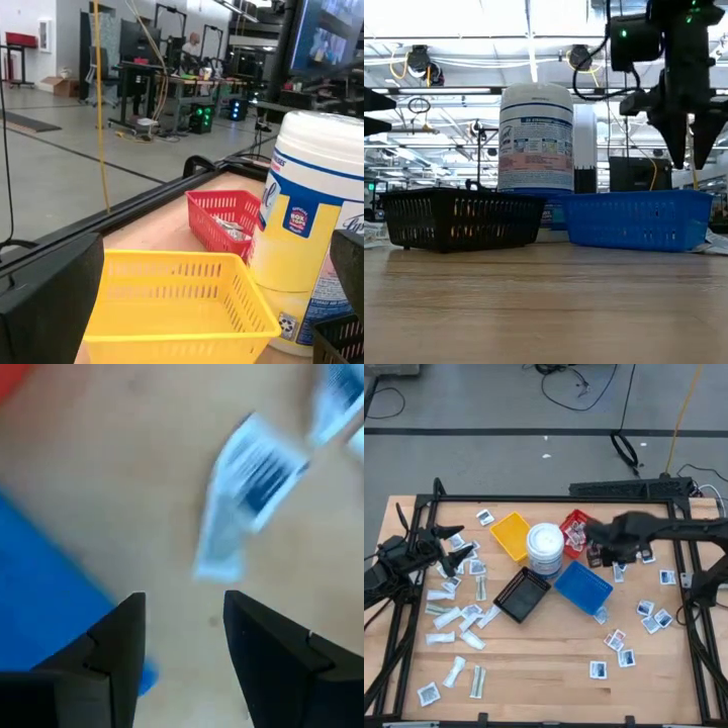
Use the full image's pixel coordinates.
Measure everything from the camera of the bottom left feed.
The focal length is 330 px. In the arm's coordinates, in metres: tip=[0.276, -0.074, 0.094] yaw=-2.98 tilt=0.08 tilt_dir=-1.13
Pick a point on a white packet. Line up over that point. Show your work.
White packet: at (244, 496)
Where the gripper would land: (172, 533)
Gap right in the image ≈ 0.042 m
Gap up in the image ≈ 0.023 m
Image right, in the arm's axes = (cos(yaw), sin(yaw)) = (cos(-2.98), sin(-2.98)) = (-0.987, -0.161)
Image up, in the arm's axes = (-sin(yaw), cos(yaw)) = (0.161, -0.987)
Move = gap right * image right + gap up * image up = 0.042 * (-0.987, -0.161) + 0.023 * (0.161, -0.987) = (-0.038, -0.029) m
Target = tip + move = (0.276, -0.074) + (-0.038, -0.029) = (0.238, -0.103) m
Distance to move = sqrt((-0.038)^2 + (-0.029)^2) = 0.048 m
Lined up already (within 0.02 m)? 0.048 >= 0.02, so no
